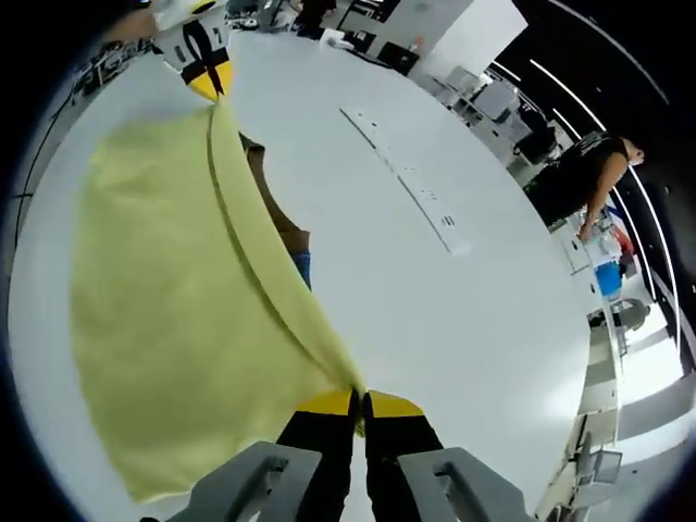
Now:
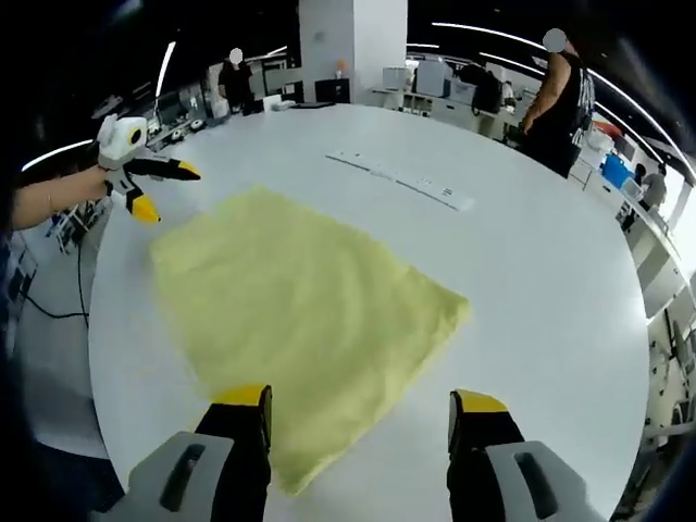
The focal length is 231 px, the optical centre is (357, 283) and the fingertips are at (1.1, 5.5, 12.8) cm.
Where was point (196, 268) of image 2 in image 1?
[116, 187]
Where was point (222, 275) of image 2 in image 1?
[136, 211]
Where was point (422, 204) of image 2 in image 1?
[412, 221]
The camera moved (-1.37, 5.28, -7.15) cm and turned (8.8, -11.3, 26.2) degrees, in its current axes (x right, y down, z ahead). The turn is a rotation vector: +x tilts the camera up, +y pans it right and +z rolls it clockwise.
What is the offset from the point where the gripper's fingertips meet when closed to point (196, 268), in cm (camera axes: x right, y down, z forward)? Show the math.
In image 1: (116, 187)
Lens distortion: too large to triangulate
Estimated depth ≈ 23.3 cm
Right of the camera ≈ -19.9 cm
Down from the camera ≈ -1.9 cm
Offset = (right, down, depth) - fingertips = (-19.9, -1.9, 23.3) - (1.1, 5.5, 12.8) = (-21.0, -7.4, 10.5) cm
Between the fingers? no
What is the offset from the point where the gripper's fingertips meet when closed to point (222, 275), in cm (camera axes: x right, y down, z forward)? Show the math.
In image 1: (136, 211)
Lens distortion: too large to triangulate
Estimated depth ≈ 22.5 cm
Right of the camera ≈ -15.1 cm
Down from the camera ≈ -0.8 cm
Offset = (right, down, depth) - fingertips = (-15.1, -0.8, 22.5) - (1.1, 5.5, 12.8) = (-16.2, -6.3, 9.7) cm
Between the fingers? no
